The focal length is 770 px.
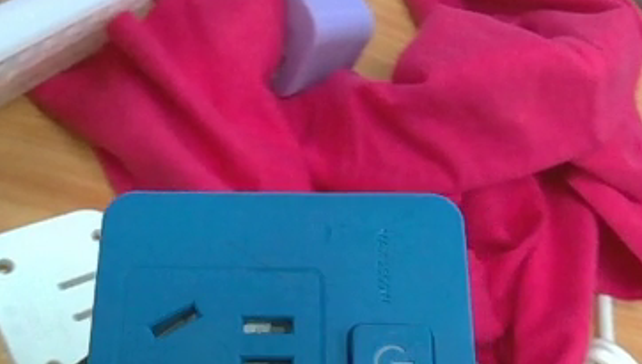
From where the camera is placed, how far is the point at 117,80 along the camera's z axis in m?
0.299

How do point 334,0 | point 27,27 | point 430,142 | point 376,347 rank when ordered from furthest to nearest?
point 334,0 > point 430,142 > point 27,27 > point 376,347

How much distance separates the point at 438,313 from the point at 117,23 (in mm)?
213

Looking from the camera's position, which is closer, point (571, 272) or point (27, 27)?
point (27, 27)

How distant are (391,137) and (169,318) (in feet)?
0.699

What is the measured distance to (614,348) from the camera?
0.344 meters

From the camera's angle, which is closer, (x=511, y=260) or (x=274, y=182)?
(x=274, y=182)

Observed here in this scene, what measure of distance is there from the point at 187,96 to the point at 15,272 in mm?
89

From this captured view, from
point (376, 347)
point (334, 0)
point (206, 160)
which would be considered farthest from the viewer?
point (334, 0)

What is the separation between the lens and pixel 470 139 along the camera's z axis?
31.9 centimetres

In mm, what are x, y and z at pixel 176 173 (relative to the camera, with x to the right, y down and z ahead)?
(-54, -3, 283)

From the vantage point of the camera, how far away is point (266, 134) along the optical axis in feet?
1.019

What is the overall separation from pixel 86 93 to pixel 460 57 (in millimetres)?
147

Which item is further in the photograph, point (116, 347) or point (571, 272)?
point (571, 272)

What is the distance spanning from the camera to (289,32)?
341mm

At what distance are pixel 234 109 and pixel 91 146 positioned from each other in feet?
0.202

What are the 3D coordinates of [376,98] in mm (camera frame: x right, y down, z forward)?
(22, -32, 312)

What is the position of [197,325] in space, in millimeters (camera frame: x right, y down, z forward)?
(-19, 22, 114)

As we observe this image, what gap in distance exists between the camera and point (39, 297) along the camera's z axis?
0.253 m

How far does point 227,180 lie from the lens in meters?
0.297

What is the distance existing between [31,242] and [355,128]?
5.29 inches

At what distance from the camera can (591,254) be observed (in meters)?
0.340

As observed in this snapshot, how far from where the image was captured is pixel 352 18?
0.338m
